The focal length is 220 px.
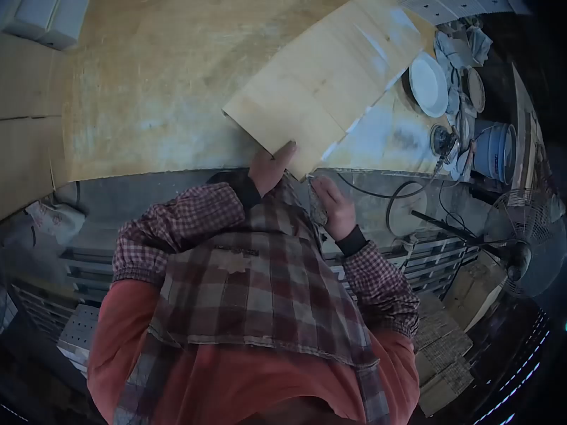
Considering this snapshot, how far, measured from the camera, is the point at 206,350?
142mm

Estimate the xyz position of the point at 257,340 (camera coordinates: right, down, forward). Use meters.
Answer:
(-0.018, 0.105, 0.156)

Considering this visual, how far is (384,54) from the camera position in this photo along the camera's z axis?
0.323 meters

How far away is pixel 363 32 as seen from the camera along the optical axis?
29.9 cm

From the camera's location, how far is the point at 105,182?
0.949 m

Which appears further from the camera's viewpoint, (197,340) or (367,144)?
(367,144)

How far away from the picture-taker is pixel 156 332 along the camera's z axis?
0.132m

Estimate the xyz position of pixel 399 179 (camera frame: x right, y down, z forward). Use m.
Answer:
(0.798, -0.215, 1.335)

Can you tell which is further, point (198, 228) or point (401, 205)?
point (401, 205)

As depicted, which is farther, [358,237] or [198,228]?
[358,237]

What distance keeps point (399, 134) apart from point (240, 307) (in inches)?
23.62

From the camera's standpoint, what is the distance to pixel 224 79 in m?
0.398

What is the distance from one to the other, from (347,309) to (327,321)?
0.042m

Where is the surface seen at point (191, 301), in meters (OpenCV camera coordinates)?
(-0.081, 0.083, 0.175)

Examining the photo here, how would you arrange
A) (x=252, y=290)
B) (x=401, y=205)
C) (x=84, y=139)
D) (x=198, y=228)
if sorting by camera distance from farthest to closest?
(x=401, y=205) → (x=84, y=139) → (x=198, y=228) → (x=252, y=290)

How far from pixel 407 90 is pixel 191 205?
65.6 cm

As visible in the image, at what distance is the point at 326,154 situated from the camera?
14.88 inches

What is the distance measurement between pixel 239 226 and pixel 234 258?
0.388ft

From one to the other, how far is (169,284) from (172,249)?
110mm

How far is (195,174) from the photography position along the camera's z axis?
1.060m

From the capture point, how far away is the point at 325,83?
1.081ft

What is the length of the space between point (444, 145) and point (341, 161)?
38.5cm

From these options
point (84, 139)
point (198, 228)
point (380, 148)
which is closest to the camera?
point (198, 228)
